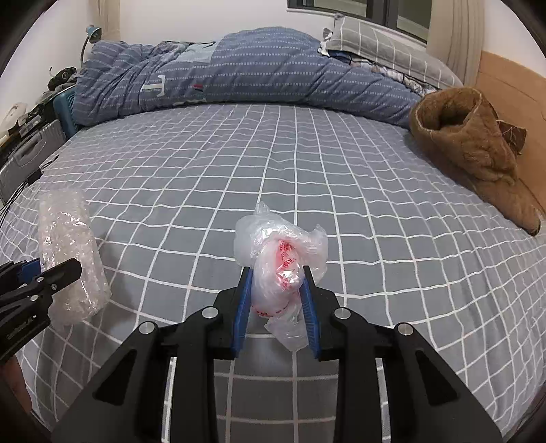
1. Is the surface at (285, 291) further away from the camera than the surface at (320, 261)?
no
2. Which is closest to the camera between the surface at (145, 289) and the surface at (211, 57)?
The closer one is the surface at (145, 289).
3. Can you see whether the surface at (203, 313) or the surface at (233, 58) is farther from the camera?
It's the surface at (233, 58).
4. How long would a straight line from the surface at (320, 261) to the surface at (145, 289) be?
~170 mm
5. What's the distance from my viewpoint to the surface at (433, 91)?
I'd estimate 531 mm.
6. Estimate the real-world distance between the surface at (211, 57) and the surface at (433, 91).
I get 840 mm.
7. What's the length of the vector from the surface at (285, 291) to the surface at (233, 58)?
Looks like 727 mm.
